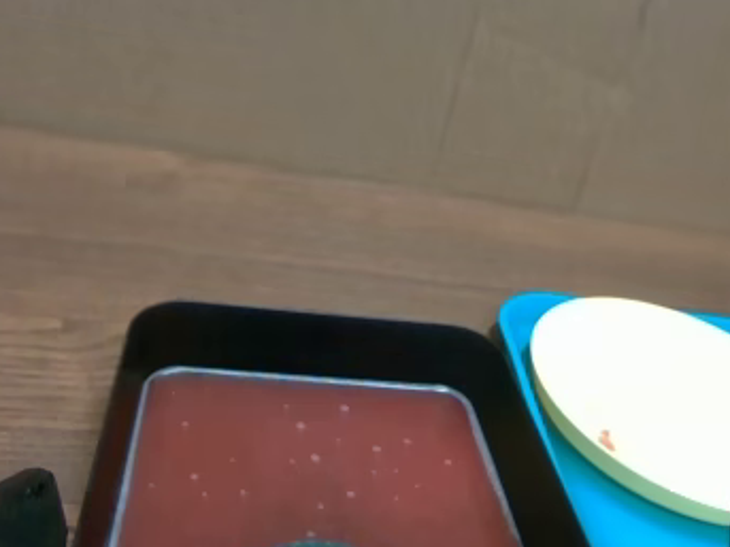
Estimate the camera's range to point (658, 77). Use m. 0.603m
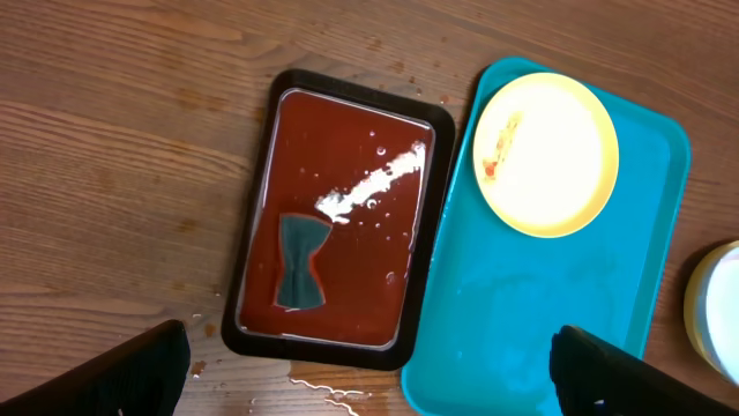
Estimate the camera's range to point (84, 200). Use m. 0.348m
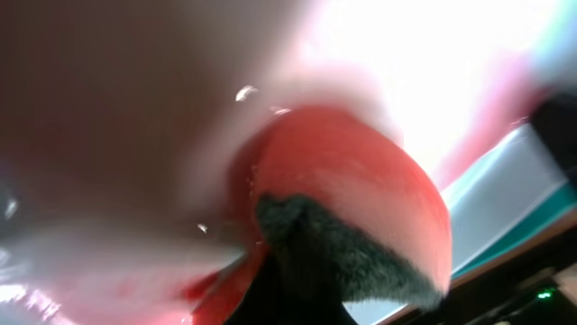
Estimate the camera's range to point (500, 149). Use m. 0.114m
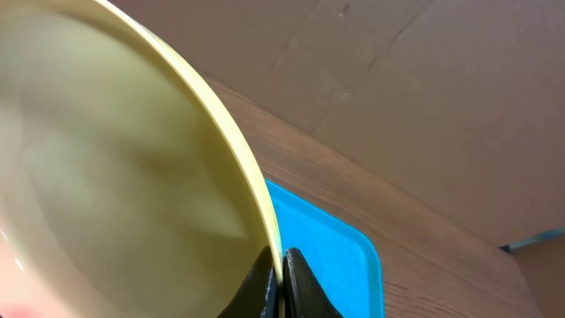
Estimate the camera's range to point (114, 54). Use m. 0.095m
